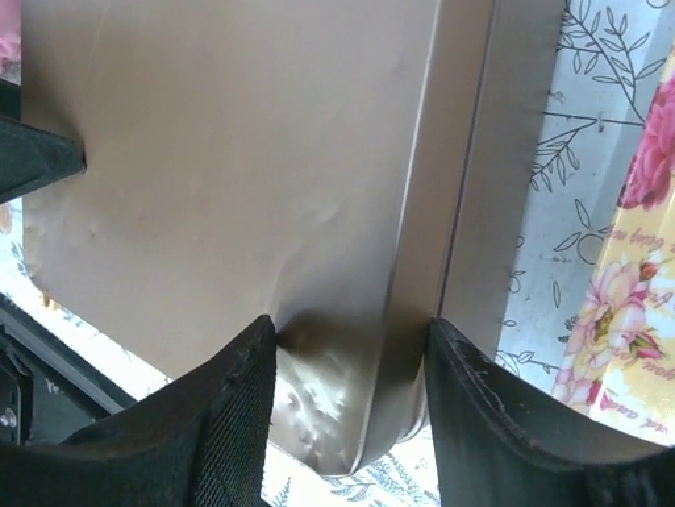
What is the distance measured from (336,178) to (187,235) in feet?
0.209

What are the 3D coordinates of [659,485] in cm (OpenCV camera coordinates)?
(2.1, 1.5, 3.6)

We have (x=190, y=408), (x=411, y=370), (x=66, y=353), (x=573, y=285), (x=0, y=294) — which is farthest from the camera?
(x=0, y=294)

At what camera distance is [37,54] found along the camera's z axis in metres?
0.230

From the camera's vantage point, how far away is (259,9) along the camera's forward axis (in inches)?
5.96

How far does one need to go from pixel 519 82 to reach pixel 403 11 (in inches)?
1.88

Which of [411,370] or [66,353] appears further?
[66,353]

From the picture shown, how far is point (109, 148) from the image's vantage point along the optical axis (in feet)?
0.674

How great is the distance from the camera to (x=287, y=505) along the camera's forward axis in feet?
0.888

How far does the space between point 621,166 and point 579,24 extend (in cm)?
4.4

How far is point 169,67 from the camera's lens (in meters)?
0.179

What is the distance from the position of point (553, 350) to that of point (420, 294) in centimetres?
6.8

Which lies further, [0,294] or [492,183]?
[0,294]

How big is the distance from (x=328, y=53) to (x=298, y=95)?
1.3 centimetres

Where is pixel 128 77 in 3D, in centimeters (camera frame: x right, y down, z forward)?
(-7.0, -5.9, 19.4)

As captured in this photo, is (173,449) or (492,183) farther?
(492,183)

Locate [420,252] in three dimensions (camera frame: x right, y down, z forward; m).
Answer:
(0.020, 0.000, 0.137)

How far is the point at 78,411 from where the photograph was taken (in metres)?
0.382

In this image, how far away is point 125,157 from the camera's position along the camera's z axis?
20.0 cm

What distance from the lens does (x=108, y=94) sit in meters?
0.202

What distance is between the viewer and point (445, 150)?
0.134 meters

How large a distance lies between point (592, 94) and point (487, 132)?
44 mm

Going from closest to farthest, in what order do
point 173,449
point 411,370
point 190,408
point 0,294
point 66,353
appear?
point 173,449 → point 190,408 → point 411,370 → point 66,353 → point 0,294
